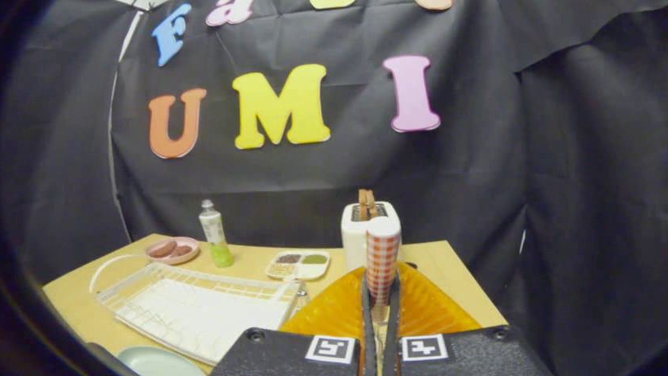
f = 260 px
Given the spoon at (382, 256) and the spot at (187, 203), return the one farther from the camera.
I'd go with the spot at (187, 203).
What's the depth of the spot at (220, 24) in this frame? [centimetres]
80.6 cm, roughly.
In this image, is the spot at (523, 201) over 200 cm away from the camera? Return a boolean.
False
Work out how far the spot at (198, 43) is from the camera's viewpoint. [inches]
Somewhere near 32.5 in.
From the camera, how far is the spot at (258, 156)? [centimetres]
Approximately 88.5 cm.
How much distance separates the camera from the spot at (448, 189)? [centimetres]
About 84.2 cm from the camera.
